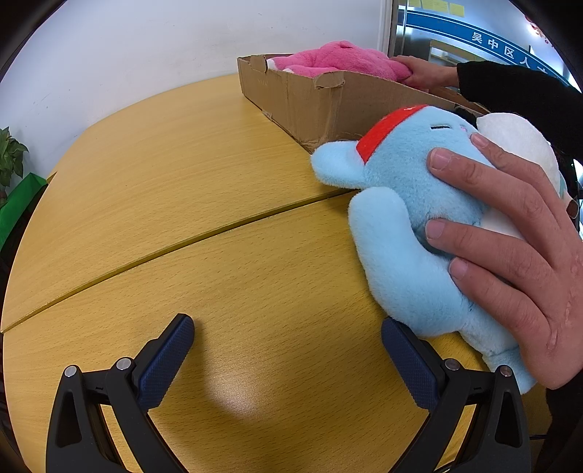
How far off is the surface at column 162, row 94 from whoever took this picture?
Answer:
54.0cm
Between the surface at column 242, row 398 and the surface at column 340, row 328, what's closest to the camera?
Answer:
The surface at column 242, row 398
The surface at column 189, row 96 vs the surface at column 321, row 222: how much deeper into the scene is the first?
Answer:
27.2cm
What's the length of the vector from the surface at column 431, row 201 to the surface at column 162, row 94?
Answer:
84.8cm
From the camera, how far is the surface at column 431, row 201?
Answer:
9.7cm
